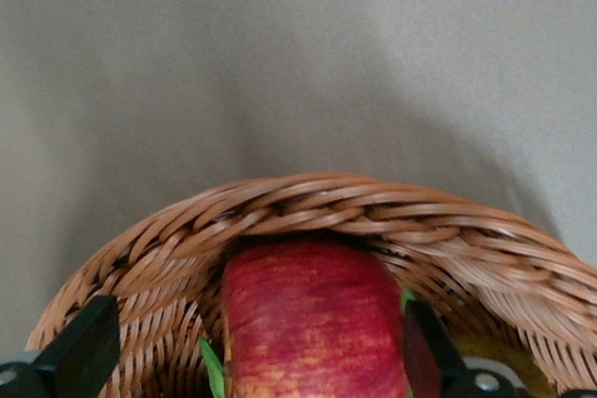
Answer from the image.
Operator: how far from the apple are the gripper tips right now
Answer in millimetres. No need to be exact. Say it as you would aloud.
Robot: thirty-four millimetres
